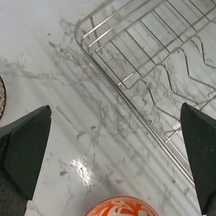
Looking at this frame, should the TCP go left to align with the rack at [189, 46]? No
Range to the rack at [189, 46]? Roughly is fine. ~0.39 meters
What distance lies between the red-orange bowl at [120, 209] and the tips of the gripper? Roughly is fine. ~0.23 meters
